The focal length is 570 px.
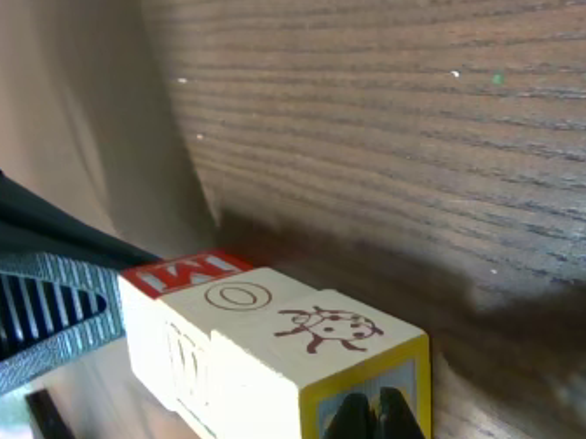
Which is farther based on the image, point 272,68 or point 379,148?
point 272,68

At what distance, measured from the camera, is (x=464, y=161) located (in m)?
0.086

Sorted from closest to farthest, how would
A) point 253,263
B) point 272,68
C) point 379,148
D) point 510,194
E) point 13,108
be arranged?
point 510,194
point 379,148
point 272,68
point 253,263
point 13,108

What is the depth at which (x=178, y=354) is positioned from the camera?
0.131 m

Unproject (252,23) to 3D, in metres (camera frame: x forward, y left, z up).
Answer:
(0.132, 0.009, 0.045)

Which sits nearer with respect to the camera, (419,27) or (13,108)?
(419,27)

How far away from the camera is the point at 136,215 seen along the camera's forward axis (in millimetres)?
234

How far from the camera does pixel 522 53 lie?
0.074 meters

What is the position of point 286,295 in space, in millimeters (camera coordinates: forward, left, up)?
(130, 1, -17)

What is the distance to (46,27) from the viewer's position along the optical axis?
296 mm

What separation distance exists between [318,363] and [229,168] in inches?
2.91

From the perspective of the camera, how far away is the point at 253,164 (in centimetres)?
14.4

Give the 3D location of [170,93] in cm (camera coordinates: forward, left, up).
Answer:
(17.9, 3.7, 3.9)

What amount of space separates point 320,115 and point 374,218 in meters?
0.025

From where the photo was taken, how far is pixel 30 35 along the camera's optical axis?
327 mm

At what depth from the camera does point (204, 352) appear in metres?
0.119

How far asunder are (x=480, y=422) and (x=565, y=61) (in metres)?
0.061

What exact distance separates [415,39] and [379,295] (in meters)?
0.049

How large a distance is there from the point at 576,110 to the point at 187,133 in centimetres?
12.6

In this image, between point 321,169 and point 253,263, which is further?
point 253,263

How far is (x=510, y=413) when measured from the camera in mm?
88

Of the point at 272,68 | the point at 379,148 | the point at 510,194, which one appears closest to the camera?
the point at 510,194
